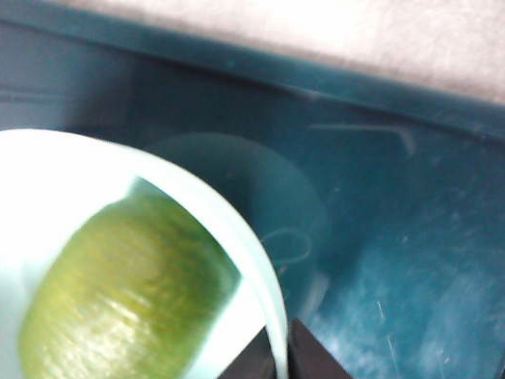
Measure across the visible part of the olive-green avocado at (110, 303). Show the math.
Real size ≈ 5.0 cm
Endpoints: (52, 264), (193, 358)
Apparent size = √((193 − 52)² + (358 − 264)²) = 169 px
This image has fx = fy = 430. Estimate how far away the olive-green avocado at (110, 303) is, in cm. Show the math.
Depth = focal length × real size ÷ apparent size = 430 × 5.0 ÷ 169 = 12.7 cm
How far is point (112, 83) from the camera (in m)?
0.157
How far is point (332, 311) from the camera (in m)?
0.160
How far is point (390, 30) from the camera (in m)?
0.141
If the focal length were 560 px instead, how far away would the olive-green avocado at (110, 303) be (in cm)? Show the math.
Depth = focal length × real size ÷ apparent size = 560 × 5.0 ÷ 169 = 16.6 cm
